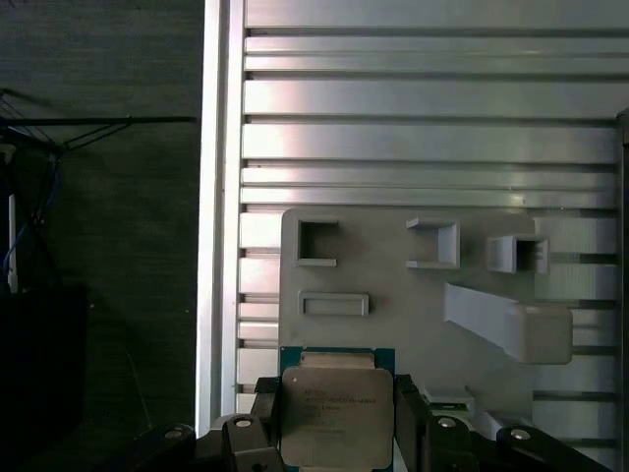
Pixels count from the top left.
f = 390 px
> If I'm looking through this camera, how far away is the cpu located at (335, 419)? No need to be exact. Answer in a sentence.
I'd estimate 15 centimeters.
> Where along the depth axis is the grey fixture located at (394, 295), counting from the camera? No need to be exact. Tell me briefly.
Depth: 33 centimeters.
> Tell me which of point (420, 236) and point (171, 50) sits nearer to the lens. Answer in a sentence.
Point (420, 236) is in front.
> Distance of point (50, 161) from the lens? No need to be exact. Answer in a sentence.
It's about 111 centimeters away.
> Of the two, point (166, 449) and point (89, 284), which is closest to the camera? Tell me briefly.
Looks like point (166, 449).
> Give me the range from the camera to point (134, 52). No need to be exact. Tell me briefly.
Close to 124 centimeters.
